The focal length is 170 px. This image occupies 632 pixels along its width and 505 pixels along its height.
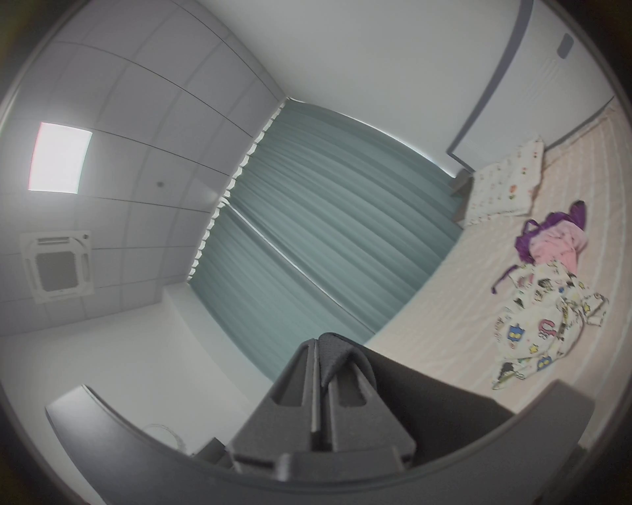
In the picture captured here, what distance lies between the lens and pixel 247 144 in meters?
1.96

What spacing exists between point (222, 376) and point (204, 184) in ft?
8.19

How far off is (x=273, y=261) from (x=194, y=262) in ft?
5.37

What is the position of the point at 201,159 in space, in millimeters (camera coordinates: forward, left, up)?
(1594, 1319, 1084)

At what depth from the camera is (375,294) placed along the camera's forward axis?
1.59 metres

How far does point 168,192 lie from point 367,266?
7.626ft

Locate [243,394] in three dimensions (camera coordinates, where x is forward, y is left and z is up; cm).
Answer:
(168.6, 91.8, -180.0)

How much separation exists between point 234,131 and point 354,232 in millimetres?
1862

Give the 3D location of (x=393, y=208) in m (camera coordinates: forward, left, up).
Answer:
(1.510, -0.744, 0.424)

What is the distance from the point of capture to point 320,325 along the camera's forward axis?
5.885 feet

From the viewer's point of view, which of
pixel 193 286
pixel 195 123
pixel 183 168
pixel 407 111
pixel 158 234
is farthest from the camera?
pixel 193 286

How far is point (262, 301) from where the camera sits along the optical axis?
2.03m

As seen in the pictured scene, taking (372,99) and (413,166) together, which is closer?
(372,99)

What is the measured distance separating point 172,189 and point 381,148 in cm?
233.9

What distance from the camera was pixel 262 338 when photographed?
207.3 centimetres

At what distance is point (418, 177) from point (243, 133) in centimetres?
209.6

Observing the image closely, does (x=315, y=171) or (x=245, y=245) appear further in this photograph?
(x=245, y=245)

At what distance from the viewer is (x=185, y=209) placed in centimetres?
184.0

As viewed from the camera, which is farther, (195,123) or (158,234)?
(158,234)

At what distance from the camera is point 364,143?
5.120ft

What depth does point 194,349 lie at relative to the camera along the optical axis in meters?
1.90

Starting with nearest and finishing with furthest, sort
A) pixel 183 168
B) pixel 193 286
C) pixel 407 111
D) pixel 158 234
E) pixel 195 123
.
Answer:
pixel 407 111 < pixel 195 123 < pixel 183 168 < pixel 158 234 < pixel 193 286

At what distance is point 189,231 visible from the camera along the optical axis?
2097mm
